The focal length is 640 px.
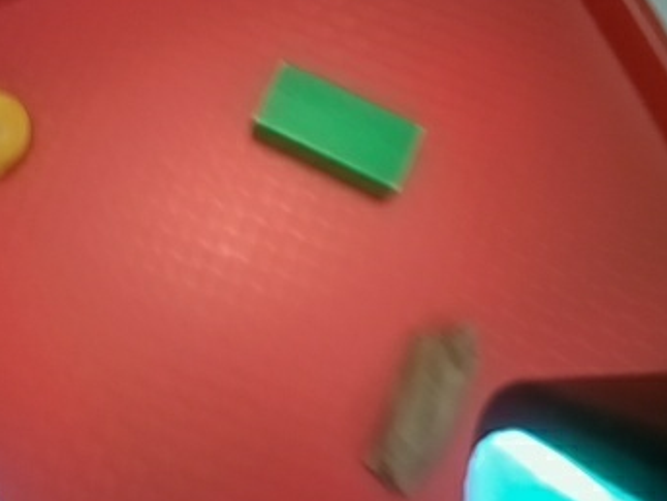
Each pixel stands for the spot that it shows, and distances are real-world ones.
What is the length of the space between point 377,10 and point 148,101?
0.362 ft

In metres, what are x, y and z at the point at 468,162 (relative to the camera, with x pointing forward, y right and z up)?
(0.283, 0.058, 0.038)

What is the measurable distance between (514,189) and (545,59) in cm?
6.3

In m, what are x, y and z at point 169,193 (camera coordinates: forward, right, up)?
(0.262, -0.068, 0.024)

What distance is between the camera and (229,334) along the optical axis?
0.844 ft

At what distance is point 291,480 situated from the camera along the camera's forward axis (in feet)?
0.83

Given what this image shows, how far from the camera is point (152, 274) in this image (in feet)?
0.84

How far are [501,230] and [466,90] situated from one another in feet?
0.21

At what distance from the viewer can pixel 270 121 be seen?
0.26 meters

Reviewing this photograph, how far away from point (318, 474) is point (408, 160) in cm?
13.0

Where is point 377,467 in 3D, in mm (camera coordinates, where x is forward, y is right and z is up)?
(255, 17, -84)

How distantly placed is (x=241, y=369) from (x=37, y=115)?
0.14 m

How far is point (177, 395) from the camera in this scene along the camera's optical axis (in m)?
0.25

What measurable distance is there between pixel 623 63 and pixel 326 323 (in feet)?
0.59

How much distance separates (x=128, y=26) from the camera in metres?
0.27

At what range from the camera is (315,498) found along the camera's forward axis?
9.95 inches

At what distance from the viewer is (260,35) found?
0.911ft

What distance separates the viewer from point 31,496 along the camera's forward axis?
237 mm
